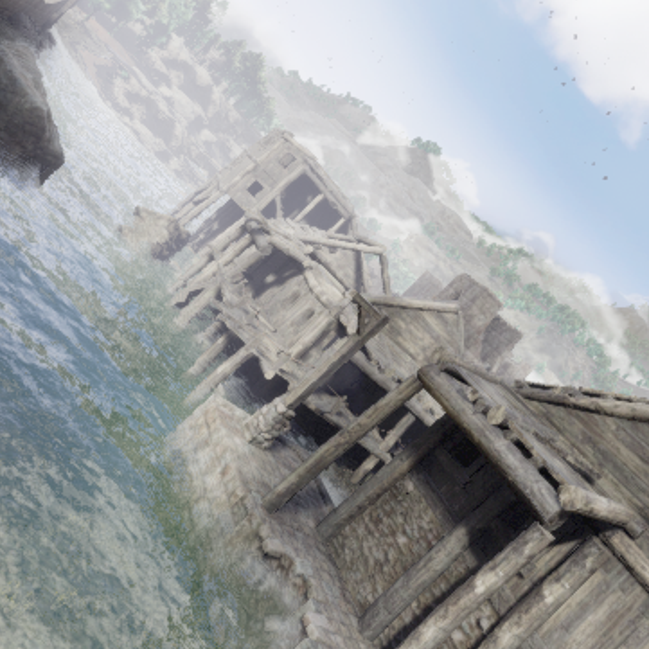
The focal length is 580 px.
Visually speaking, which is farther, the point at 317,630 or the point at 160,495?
the point at 160,495

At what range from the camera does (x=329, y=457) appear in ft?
43.6

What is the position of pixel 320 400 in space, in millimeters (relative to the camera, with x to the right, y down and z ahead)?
(31, 2732, 21657)

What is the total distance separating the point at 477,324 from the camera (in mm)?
40725

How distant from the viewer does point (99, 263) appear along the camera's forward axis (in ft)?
78.1

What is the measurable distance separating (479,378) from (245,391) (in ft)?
36.6

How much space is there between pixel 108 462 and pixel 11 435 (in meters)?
2.15

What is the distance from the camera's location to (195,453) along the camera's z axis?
1511 cm

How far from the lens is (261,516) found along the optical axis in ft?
41.9

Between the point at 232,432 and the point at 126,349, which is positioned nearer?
the point at 232,432

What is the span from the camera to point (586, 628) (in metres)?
10.1

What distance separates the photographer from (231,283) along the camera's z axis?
25.4 metres

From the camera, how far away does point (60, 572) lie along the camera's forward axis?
9913 millimetres

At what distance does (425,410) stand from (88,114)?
142 ft

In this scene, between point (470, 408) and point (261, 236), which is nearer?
point (470, 408)

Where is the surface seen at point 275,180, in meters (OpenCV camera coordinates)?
(-2.95, -9.65, 39.03)

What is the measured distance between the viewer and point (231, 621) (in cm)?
1158

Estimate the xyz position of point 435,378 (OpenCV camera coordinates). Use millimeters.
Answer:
(2496, 1167, 12429)

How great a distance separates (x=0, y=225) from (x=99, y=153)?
1021 inches

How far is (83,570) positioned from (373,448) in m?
13.2

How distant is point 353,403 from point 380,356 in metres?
3.29

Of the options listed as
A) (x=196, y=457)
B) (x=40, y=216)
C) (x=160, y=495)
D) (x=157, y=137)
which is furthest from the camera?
(x=157, y=137)

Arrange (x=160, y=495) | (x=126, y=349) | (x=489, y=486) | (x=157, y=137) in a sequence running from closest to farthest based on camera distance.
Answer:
(x=489, y=486) → (x=160, y=495) → (x=126, y=349) → (x=157, y=137)
